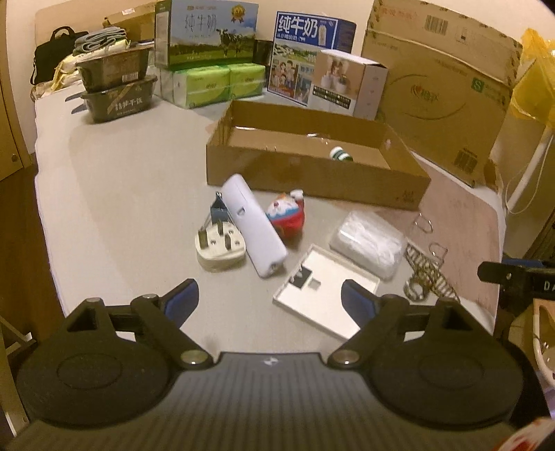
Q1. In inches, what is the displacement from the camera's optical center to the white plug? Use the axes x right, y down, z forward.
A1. -2.0, 1.1, 10.2

